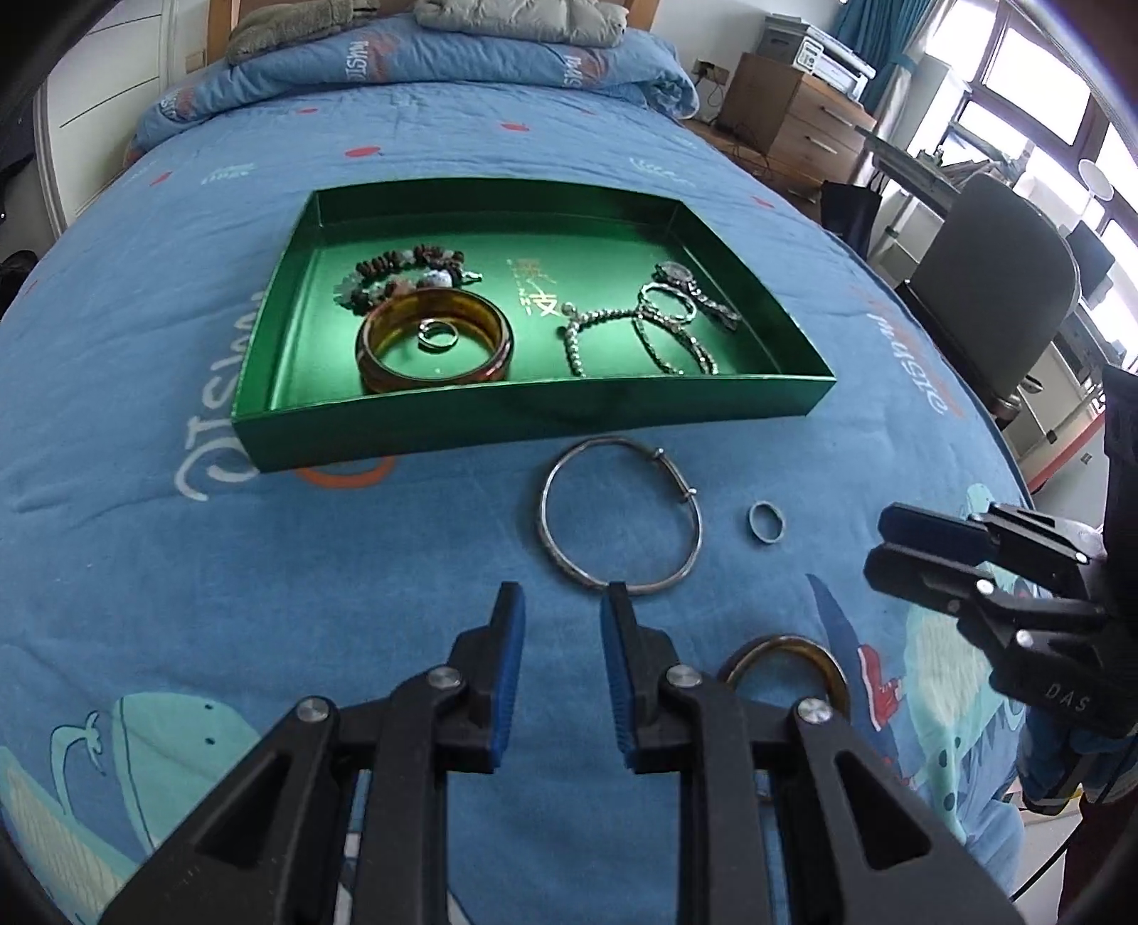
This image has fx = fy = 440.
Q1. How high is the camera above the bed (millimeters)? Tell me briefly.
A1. It's 156 mm up.

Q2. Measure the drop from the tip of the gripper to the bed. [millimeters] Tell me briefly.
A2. The tips are 27 mm up.

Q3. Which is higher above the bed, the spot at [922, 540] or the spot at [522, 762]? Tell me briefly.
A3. It's the spot at [922, 540].

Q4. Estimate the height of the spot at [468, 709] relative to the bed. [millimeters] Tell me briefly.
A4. It's 69 mm up.

